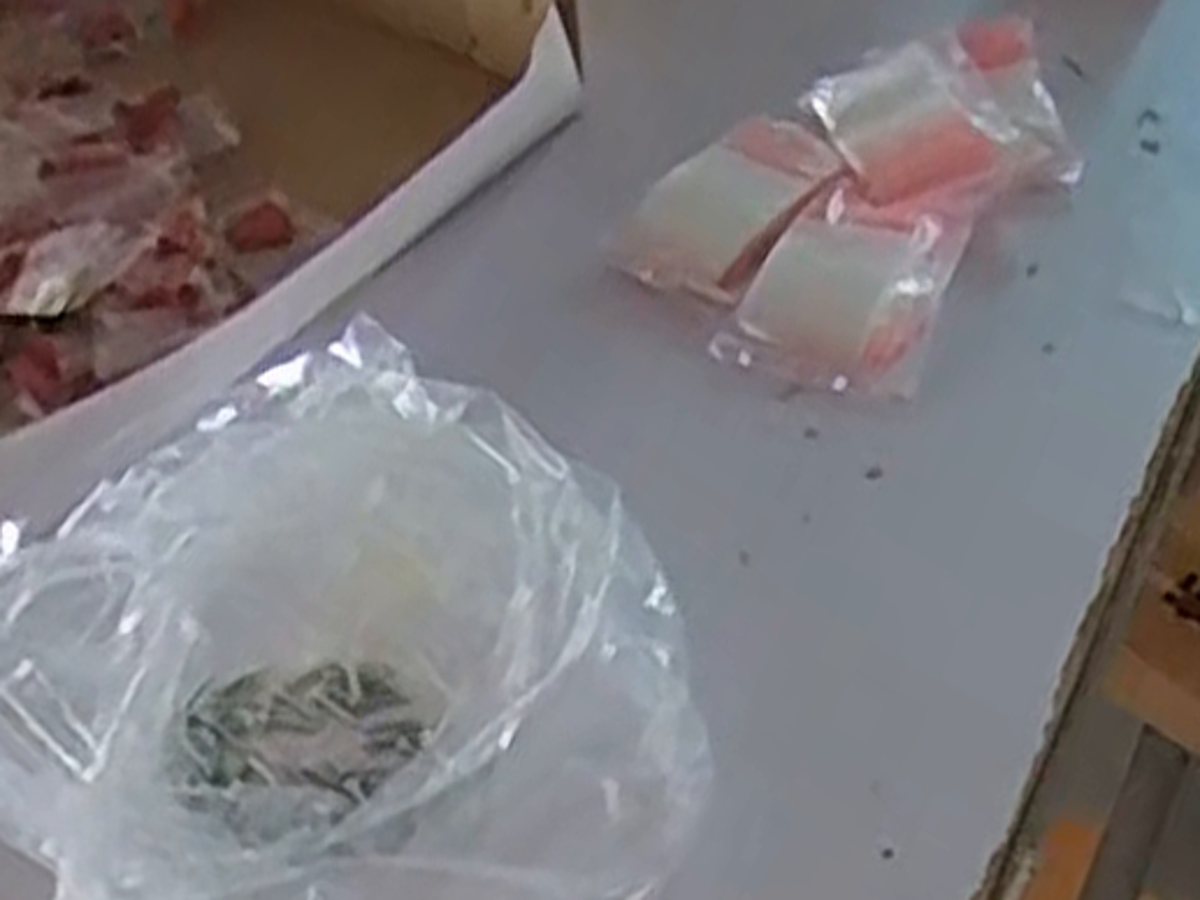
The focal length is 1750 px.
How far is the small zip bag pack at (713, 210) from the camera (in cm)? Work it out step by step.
Opposite edges: (795, 121), (656, 288)
Physical size ≈ 8.6 cm
Size in the image = sqrt((795 - 656)^2 + (288 - 121)^2) = 217 px
Distance = focal length * physical size / size in the image = 1750 * 8.6 / 217 = 69.4 cm
